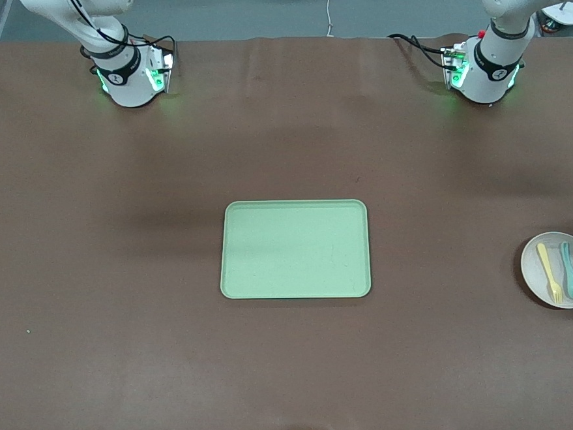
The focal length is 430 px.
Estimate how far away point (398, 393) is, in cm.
100.3
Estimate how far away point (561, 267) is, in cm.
109.6
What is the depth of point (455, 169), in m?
1.207
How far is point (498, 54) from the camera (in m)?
1.122
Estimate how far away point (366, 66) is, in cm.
133.4
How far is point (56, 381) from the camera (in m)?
1.027
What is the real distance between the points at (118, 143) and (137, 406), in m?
0.732
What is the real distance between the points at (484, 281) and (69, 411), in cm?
105.2
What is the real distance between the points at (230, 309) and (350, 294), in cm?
30.5
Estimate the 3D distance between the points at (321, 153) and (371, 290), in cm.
42.2
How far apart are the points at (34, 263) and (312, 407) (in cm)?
81.0
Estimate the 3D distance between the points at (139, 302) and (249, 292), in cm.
28.4
